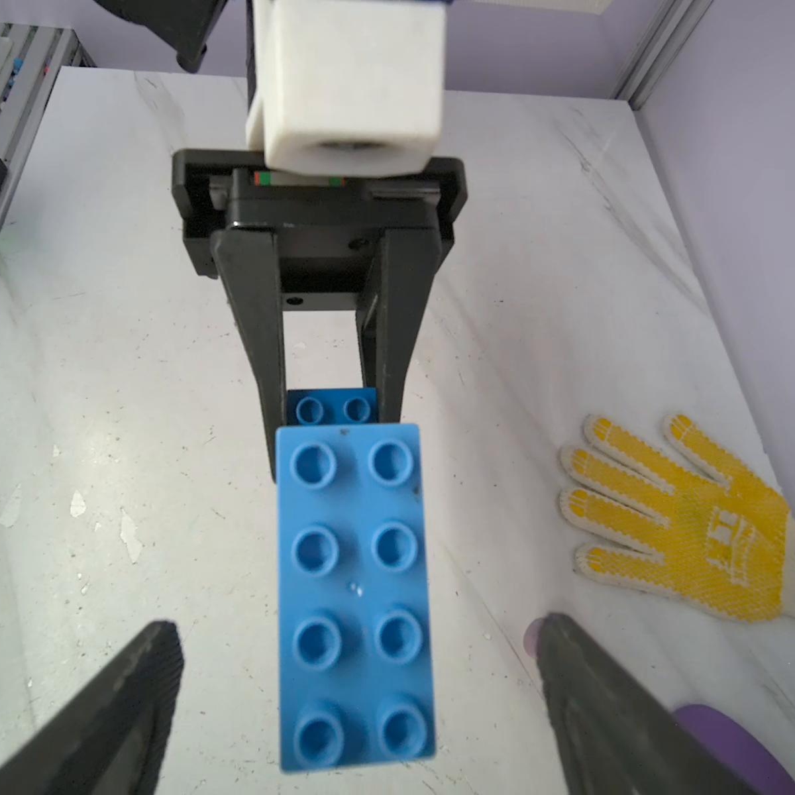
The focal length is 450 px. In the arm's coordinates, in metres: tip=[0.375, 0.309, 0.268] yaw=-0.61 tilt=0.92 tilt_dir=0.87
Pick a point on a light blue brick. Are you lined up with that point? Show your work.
Light blue brick: at (356, 591)
Where the gripper would land if lowered straight down: (356, 643)
Gap right in the image ≈ -0.001 m
Gap up in the image ≈ 0.009 m
Image right, in the arm's axes = (cos(yaw), sin(yaw)) = (cos(-0.61), sin(-0.61)) = (0.820, -0.573)
Image up, in the arm's axes = (-sin(yaw), cos(yaw)) = (0.573, 0.820)
Move = gap right × image right + gap up × image up = -0.001 × (0.820, -0.573) + 0.009 × (0.573, 0.820) = (0.004, 0.008) m
Target = tip + move = (0.375, 0.309) + (0.004, 0.008) = (0.379, 0.317) m
Length of the move = √(0.004² + 0.008²) = 0.009 m
Lined up (within 0.02 m)? 0.009 < 0.02, so yes
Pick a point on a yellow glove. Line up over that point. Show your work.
Yellow glove: at (703, 531)
Where the gripper would land if lowered straight down: (356, 643)
Gap right in the image ≈ 0.307 m
Gap up in the image ≈ 0.066 m
Image right, in the arm's axes = (cos(yaw), sin(yaw)) = (cos(-0.61), sin(-0.61)) = (0.820, -0.573)
Image up, in the arm's axes = (-sin(yaw), cos(yaw)) = (0.573, 0.820)
Move = gap right × image right + gap up × image up = 0.307 × (0.820, -0.573) + 0.066 × (0.573, 0.820) = (0.290, -0.122) m
Target = tip + move = (0.375, 0.309) + (0.290, -0.122) = (0.665, 0.187) m
Length of the move = √(0.290² + (-0.122)²) = 0.315 m
Already lined up (within 0.02 m)? 0.315 ≥ 0.02, so no
